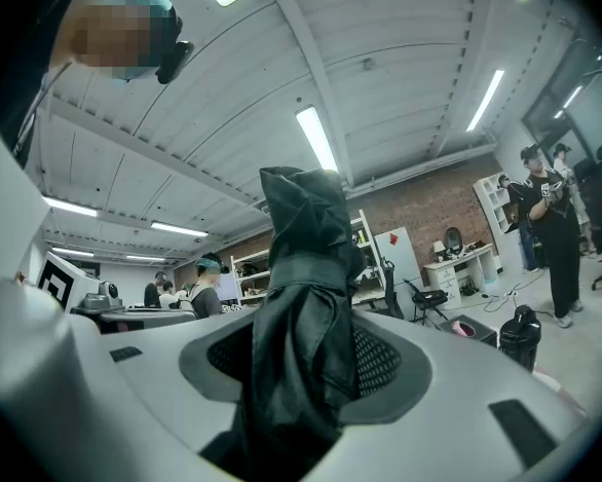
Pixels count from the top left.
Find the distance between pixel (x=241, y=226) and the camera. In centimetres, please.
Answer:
424.6 centimetres
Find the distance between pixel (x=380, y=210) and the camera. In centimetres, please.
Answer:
295.6 centimetres
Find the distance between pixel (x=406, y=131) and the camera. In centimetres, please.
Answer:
185.3 centimetres
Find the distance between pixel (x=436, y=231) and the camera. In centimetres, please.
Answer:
245.4 centimetres
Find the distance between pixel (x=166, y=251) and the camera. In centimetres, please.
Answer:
434.0 centimetres
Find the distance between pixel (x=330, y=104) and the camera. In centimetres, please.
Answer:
123.1 centimetres
